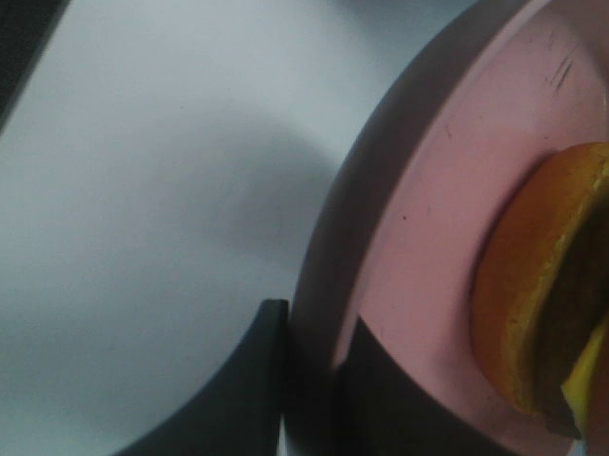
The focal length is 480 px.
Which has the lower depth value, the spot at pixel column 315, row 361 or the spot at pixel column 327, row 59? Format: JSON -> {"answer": "spot at pixel column 315, row 361"}
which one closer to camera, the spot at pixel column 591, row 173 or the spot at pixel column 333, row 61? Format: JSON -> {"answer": "spot at pixel column 591, row 173"}
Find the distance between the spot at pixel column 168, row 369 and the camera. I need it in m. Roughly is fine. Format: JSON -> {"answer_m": 0.29}
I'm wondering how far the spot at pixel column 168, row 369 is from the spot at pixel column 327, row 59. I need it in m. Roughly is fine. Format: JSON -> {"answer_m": 0.22}
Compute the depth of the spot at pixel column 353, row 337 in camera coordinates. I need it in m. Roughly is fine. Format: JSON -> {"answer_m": 0.10}
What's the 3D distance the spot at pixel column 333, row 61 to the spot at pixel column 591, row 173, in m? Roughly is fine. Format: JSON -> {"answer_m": 0.21}
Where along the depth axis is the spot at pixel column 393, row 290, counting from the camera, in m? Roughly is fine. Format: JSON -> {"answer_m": 0.13}
